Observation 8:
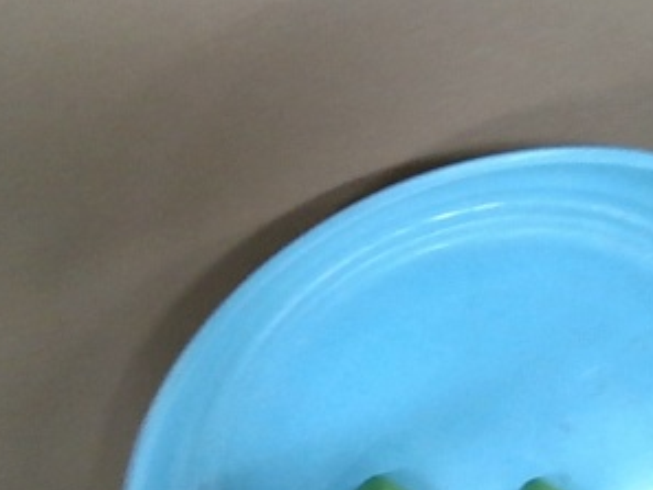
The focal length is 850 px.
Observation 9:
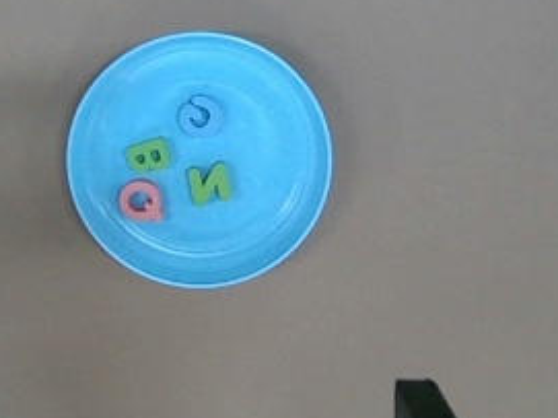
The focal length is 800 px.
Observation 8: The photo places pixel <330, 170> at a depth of 0.20 m.
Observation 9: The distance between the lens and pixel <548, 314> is 0.68 m.
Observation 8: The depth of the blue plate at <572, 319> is 0.21 m.
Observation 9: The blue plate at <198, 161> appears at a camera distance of 0.61 m.
